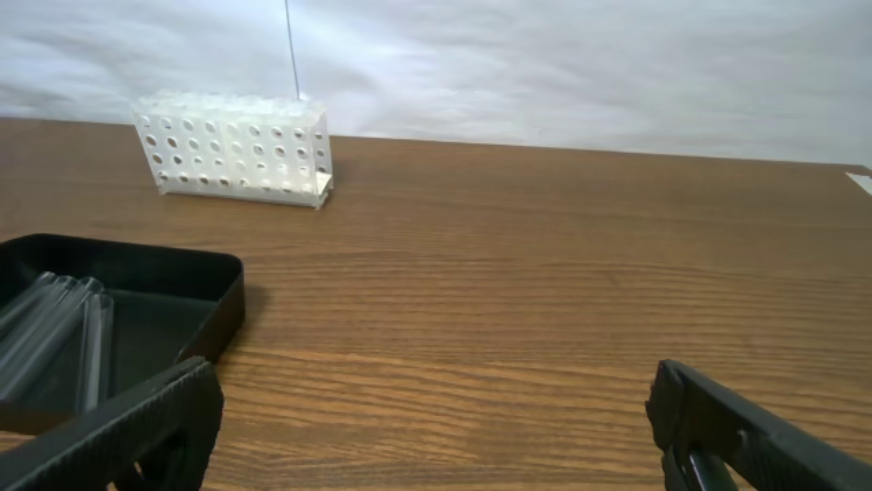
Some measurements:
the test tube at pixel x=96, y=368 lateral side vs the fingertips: left
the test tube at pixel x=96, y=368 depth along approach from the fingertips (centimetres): 11
